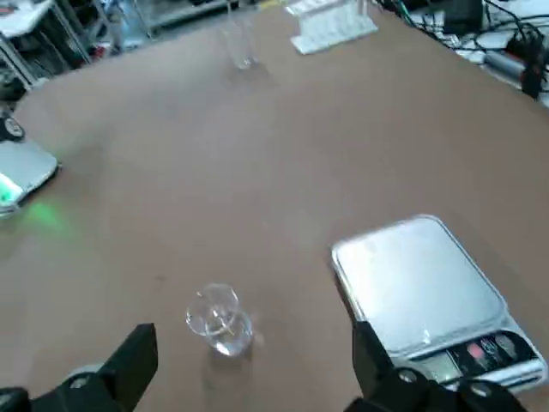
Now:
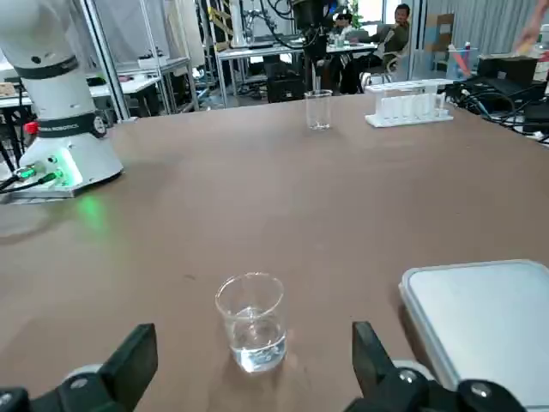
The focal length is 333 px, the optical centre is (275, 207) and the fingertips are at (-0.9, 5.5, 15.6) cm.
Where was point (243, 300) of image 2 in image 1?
[210, 307]
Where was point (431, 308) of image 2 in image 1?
[354, 278]
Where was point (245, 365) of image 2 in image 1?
[225, 351]
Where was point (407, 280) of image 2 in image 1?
[336, 254]
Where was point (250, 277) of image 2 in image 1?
[210, 289]
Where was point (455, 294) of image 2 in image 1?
[374, 262]
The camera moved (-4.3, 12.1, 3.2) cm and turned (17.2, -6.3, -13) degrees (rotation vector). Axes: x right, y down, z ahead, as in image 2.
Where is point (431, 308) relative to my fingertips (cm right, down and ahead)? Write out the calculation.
Match in image 1: (354, 278)
Lens distortion: small
Without the rotation = (354, 278) rotated by (-17.2, 6.3, 13) degrees = (373, 422)
Parallax in y = 422 − 308 = 114 px
Pixels from centre = 422 − 207 = 215 px
Depth = (focal length × move down − pixels from centre × move ahead) ÷ parallax = (333 × 12.1 − 215 × 3.2) ÷ 114 = (4029.3 − 688) ÷ 114 = 3341.3 ÷ 114 = 29.3 cm
Right of the camera ≈ 13.9 cm
Down from the camera ≈ 9.0 cm
Offset = (right, down, depth) − fingertips = (13.9, 9.0, 29.3) − (-0.9, 5.5, 15.6) = (14.8, 3.5, 13.7) cm
Would the fingertips close on that exact spot? no
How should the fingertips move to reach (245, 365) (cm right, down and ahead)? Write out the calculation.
Match in image 1: (225, 351)
Lens distortion: small
Without the rotation = (225, 351) rotated by (-17.2, 6.3, 13) degrees = (207, 472)
Parallax in y = 472 − 365 = 107 px
Pixels from centre = 472 − 207 = 265 px
Depth = (focal length × move down − pixels from centre × move ahead) ÷ parallax = (333 × 12.1 − 265 × 3.2) ÷ 107 = (4029.3 − 848) ÷ 107 = 3181.3 ÷ 107 = 29.7 cm
Right of the camera = (x − centre x) × depth ÷ focal length = (245 − 275) × 29.7 ÷ 333 = -2.7 cm
Down from the camera = (y − centre y) × depth ÷ focal length = (365 − 207) × 29.7 ÷ 333 = 14.1 cm
Offset = (right, down, depth) − fingertips = (-2.7, 14.1, 29.7) − (-0.9, 5.5, 15.6) = (-1.8, 8.6, 14.1) cm
Would the fingertips close on that exact spot? no
